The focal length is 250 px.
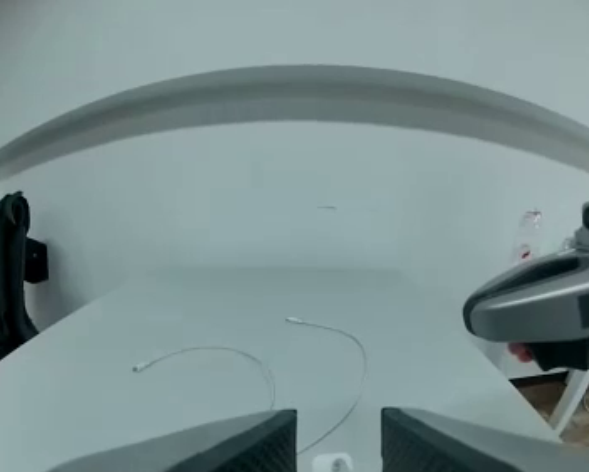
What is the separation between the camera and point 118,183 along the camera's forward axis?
1194mm

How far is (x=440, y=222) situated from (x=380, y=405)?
91.6 centimetres

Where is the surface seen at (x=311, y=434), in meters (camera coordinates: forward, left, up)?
(0.244, -0.012, -0.234)

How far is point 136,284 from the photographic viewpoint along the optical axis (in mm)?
854

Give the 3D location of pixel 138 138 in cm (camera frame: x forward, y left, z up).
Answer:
(115.2, 73.9, 47.7)

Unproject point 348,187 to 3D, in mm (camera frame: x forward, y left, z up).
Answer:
(1032, -214, 203)

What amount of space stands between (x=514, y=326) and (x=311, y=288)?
2.279 ft

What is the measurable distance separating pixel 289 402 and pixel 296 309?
1.051 feet

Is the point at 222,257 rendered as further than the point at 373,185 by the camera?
Yes

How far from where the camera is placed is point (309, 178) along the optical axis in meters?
1.053

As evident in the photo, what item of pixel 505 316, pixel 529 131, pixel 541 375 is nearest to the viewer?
pixel 505 316

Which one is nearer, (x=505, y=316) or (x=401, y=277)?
(x=505, y=316)

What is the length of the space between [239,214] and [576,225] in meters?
1.684

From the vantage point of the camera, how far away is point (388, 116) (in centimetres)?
97.3

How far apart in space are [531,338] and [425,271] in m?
1.027

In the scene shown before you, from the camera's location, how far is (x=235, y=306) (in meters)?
0.647

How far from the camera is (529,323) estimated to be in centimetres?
9.3

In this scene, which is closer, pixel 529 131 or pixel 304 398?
pixel 304 398

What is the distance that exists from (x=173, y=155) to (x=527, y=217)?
163.3cm

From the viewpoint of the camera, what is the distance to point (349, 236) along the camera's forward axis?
3.451 ft

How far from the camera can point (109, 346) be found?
0.454m

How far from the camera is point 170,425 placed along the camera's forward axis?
261 millimetres

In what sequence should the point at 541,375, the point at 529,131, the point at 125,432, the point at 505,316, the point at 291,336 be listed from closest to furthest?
the point at 505,316 < the point at 125,432 < the point at 291,336 < the point at 529,131 < the point at 541,375
